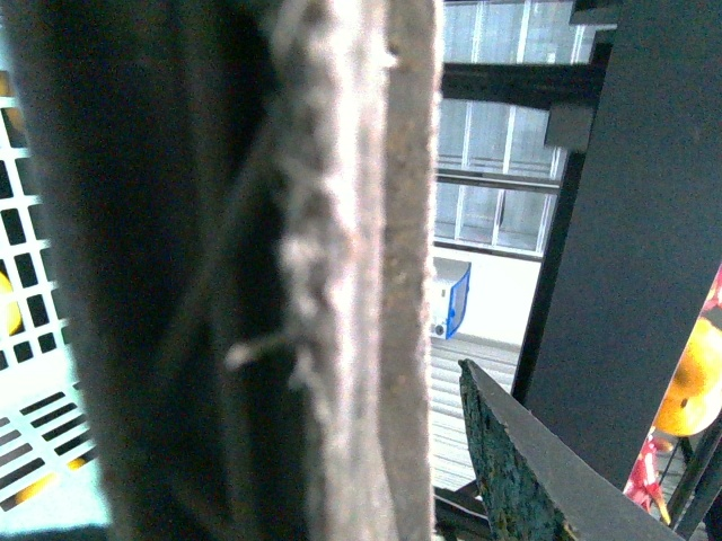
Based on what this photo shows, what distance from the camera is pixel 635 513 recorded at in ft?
0.196

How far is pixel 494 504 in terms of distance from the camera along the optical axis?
82mm

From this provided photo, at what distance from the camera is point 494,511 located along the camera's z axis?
0.082 metres

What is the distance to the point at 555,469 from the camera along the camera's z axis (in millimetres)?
67

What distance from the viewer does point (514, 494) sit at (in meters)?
0.073

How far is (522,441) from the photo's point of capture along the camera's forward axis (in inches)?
2.87

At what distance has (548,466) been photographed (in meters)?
0.068
